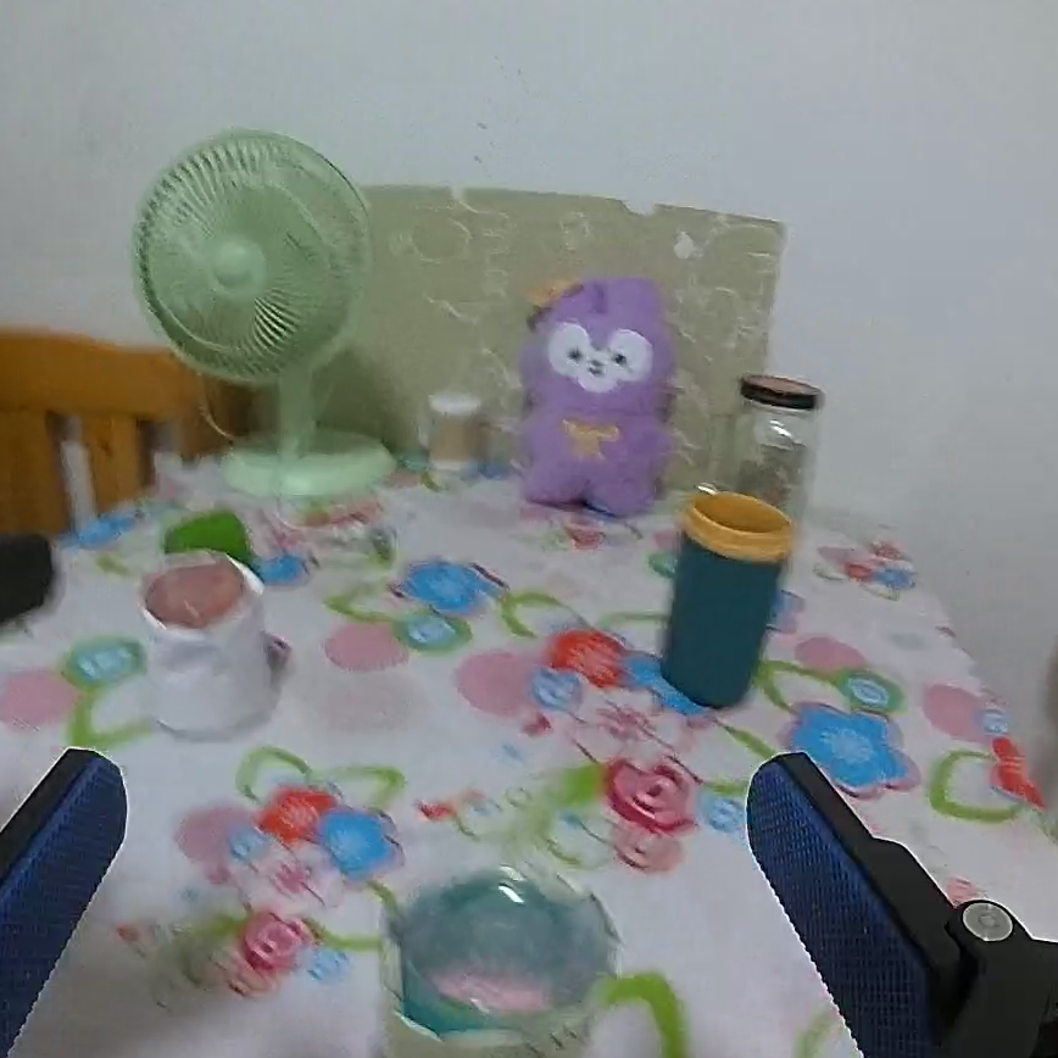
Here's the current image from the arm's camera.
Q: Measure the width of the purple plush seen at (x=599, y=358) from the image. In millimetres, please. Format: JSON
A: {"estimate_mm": 130}
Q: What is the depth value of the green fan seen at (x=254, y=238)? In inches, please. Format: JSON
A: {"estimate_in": 21.7}
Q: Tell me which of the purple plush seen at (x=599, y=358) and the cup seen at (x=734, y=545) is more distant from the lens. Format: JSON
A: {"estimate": "purple plush"}
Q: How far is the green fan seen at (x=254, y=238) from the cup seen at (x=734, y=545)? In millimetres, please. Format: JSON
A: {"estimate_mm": 429}
